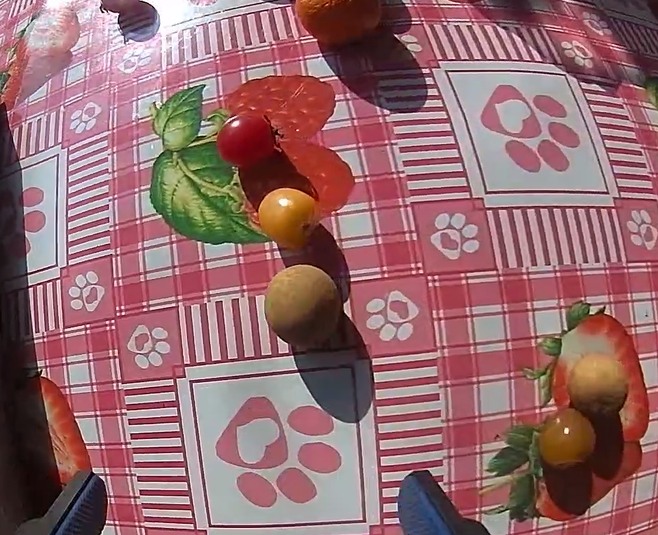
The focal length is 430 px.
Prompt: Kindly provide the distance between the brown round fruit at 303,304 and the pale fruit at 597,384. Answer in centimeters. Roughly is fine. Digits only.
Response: 11

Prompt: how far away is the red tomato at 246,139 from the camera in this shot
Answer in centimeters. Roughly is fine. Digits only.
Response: 16

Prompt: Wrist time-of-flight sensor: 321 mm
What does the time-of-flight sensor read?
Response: The time-of-flight sensor reads 321 mm.

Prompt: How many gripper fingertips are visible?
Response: Two

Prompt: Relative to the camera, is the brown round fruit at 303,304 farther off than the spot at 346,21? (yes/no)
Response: No.

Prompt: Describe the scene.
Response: Several small round fruits, in red, yellow, orange and tan, sit on a patterned tablecloth in bright sunlight. The cloth is red and white with checks, stripes, strawberries and paw prints. The tips of two gripper fingers show at the bottom edge.

